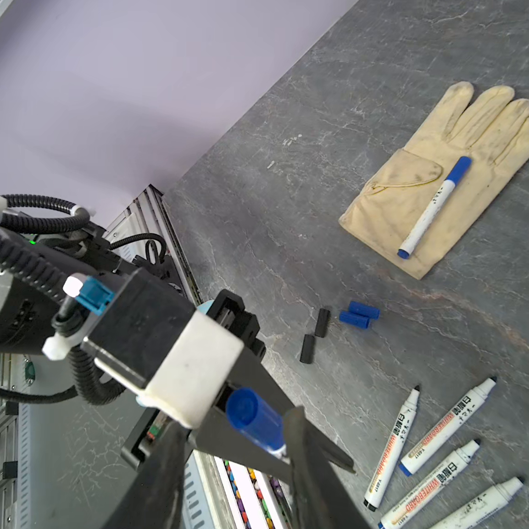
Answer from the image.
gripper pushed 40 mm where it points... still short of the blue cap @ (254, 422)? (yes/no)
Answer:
no
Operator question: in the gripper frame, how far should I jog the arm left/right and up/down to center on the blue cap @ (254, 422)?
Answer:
right: 9 mm, down: 22 mm
